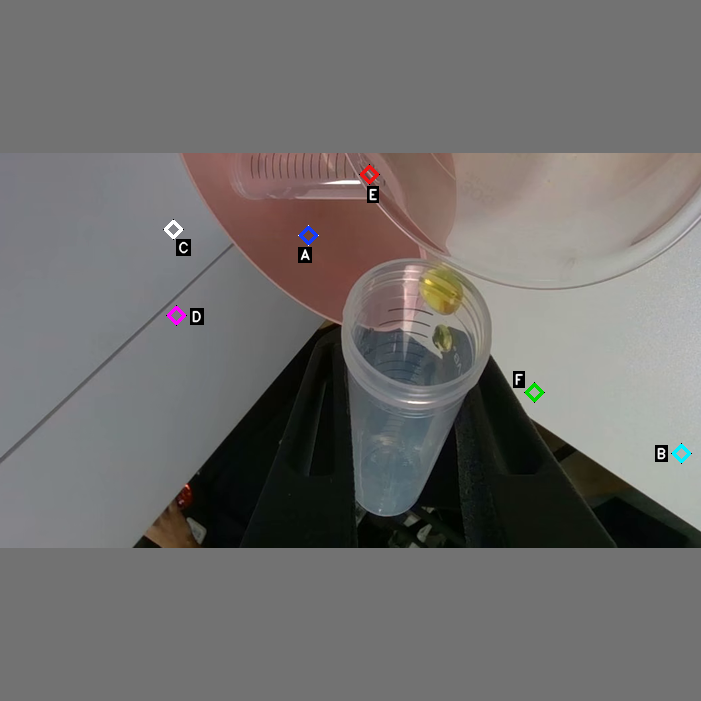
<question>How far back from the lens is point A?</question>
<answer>0.277 m</answer>
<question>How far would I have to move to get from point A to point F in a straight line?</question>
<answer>0.209 m</answer>
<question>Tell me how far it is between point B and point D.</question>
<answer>0.421 m</answer>
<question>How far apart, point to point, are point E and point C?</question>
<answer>0.279 m</answer>
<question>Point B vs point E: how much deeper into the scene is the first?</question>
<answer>0.167 m</answer>
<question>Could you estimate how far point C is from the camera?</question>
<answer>0.346 m</answer>
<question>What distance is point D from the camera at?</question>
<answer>0.413 m</answer>
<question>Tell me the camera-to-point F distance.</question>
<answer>0.333 m</answer>
